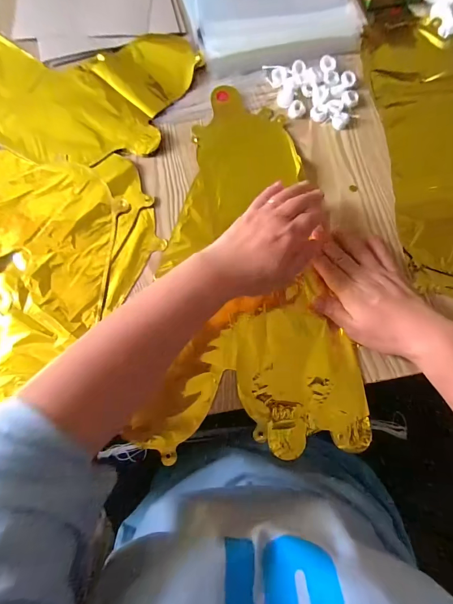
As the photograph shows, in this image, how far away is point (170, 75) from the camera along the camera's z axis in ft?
1.500

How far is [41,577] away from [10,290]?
0.303m

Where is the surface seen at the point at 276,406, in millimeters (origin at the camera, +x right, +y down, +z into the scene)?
(53, 108, 336)

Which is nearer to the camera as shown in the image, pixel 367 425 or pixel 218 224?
pixel 367 425

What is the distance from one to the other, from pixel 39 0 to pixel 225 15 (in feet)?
0.906

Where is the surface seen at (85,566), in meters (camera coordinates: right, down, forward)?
(-0.087, 0.165, 0.207)

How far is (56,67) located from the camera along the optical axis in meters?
0.484

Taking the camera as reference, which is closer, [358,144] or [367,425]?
[367,425]

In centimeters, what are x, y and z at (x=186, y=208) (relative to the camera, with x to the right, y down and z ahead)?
(-4.7, -11.3, 40.9)

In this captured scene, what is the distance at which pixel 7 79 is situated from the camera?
48.4 centimetres

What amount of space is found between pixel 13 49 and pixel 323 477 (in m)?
0.719

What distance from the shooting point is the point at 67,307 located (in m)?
0.383

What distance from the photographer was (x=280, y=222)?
313 millimetres

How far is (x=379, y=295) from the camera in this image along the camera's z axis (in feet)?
1.048

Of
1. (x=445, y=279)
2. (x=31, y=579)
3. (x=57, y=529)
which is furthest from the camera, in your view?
(x=445, y=279)

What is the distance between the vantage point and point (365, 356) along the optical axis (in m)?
0.342

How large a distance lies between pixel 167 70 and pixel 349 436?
1.665 ft

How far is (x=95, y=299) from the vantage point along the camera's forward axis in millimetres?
385

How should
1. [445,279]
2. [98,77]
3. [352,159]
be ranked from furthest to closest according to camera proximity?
1. [98,77]
2. [352,159]
3. [445,279]

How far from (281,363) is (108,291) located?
0.212 m

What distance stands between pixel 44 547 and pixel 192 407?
0.173m

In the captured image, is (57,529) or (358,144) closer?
(57,529)

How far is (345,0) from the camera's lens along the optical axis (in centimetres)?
45.0
